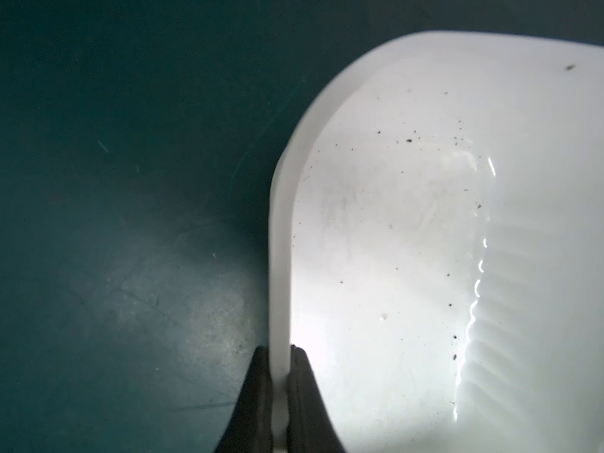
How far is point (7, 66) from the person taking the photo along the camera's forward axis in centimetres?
9.8

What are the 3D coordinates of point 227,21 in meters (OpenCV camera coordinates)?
(-0.036, -0.093, 0.118)

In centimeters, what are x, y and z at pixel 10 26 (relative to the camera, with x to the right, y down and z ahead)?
(-12.5, -8.0, 9.6)

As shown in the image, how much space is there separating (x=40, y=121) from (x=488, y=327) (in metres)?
0.26

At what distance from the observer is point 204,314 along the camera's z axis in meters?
0.14

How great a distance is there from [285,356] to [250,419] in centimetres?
1.7

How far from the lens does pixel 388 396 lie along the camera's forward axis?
6.45 inches

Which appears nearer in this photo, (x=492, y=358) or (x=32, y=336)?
(x=32, y=336)

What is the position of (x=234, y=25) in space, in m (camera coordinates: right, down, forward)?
(-0.033, -0.092, 0.119)

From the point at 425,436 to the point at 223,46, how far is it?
24.6cm

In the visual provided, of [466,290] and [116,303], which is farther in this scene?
[466,290]

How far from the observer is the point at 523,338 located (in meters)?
0.15

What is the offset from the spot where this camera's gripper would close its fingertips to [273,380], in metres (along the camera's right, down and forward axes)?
(-0.001, -0.005, -0.020)

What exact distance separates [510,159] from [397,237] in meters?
0.07

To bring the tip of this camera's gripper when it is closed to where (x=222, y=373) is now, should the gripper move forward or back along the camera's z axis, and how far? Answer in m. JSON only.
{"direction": "forward", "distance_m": 0.052}

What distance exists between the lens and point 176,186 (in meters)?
0.12

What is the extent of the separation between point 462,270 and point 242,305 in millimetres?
134

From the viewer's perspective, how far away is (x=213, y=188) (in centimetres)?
12.9

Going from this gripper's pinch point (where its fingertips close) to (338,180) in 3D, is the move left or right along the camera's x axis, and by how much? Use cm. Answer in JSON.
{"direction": "right", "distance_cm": 2.6}

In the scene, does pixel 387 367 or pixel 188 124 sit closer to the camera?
pixel 188 124

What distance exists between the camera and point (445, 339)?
0.558 ft

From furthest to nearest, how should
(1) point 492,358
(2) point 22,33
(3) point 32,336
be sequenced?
(1) point 492,358, (3) point 32,336, (2) point 22,33

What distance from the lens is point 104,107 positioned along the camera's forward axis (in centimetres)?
11.0

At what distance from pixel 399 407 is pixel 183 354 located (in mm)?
136

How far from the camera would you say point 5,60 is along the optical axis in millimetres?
98

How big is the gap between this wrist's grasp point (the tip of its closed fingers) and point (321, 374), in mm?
64

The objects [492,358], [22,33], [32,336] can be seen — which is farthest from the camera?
[492,358]
